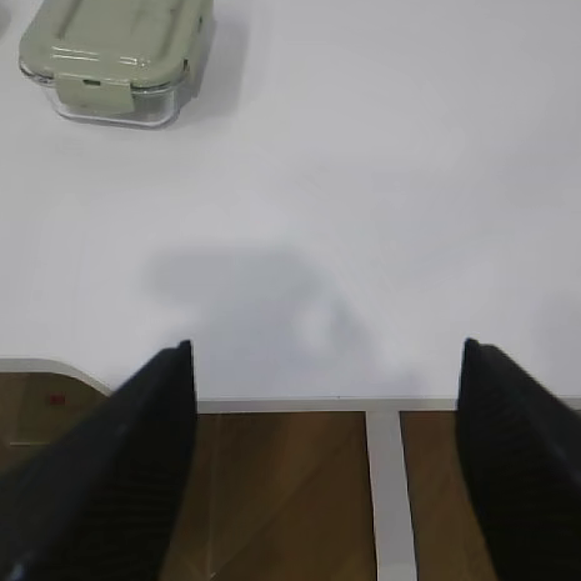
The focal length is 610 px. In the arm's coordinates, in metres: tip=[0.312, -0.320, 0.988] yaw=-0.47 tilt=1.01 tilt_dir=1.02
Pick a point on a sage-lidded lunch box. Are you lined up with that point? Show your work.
Sage-lidded lunch box: at (111, 49)
Going straight down, the gripper lands at: (265, 545)
Gap right in the picture ≈ -0.108 m
Gap up in the picture ≈ 0.274 m
Picture right, in the arm's axes = (cos(yaw), sin(yaw)) = (cos(-0.47), sin(-0.47)) = (0.892, -0.453)
Picture up, in the arm's axes = (-sin(yaw), cos(yaw)) = (0.453, 0.892)
Move = gap right × picture right + gap up × picture up = -0.108 × (0.892, -0.453) + 0.274 × (0.453, 0.892) = (0.028, 0.293) m
Goal = tip + move = (0.312, -0.320) + (0.028, 0.293) = (0.340, -0.027) m
Distance to move = √(0.028² + 0.293²) = 0.294 m
Lined up (within 0.02 m)? 0.294 ≥ 0.02, so no
